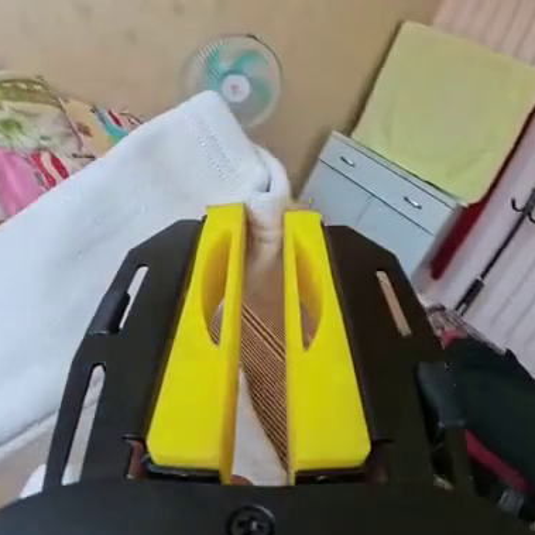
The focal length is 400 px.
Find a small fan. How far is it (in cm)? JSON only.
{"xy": [237, 69], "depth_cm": 174.0}
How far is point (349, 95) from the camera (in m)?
2.927
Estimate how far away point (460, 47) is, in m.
2.555
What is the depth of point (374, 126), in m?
2.910
